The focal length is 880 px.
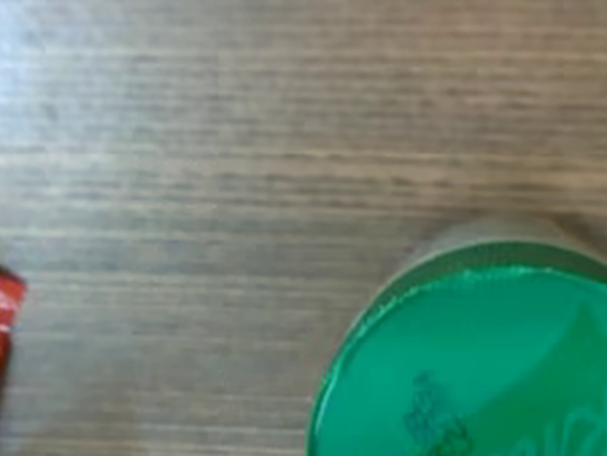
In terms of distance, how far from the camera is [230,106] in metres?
0.220

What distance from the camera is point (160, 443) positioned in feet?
0.767

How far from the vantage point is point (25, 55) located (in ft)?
0.757

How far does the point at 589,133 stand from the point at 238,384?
0.107 m

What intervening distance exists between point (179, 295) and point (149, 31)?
64 mm

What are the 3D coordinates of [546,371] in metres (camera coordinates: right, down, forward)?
(0.035, 0.021, 0.123)

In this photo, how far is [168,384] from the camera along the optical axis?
0.760 ft

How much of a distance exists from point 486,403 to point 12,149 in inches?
5.99

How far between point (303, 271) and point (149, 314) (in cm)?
4.1

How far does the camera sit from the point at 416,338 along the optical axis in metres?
0.126

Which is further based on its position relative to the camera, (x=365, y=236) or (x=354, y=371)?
(x=365, y=236)

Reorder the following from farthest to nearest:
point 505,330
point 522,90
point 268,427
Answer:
point 268,427 > point 522,90 > point 505,330

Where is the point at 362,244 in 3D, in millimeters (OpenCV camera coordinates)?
(15, 4, 216)

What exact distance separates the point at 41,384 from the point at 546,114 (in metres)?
0.146

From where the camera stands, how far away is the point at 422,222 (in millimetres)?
212

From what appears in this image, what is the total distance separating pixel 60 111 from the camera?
0.230 meters

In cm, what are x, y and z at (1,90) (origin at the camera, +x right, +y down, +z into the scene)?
(-7.2, -3.3, 23.3)

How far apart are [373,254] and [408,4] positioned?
0.060 m

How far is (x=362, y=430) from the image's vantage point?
0.425 ft

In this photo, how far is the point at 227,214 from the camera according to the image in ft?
0.733

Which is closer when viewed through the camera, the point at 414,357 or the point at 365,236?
the point at 414,357

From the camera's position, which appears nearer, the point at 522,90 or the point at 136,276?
the point at 522,90

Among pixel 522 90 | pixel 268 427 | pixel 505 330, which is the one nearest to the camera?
pixel 505 330
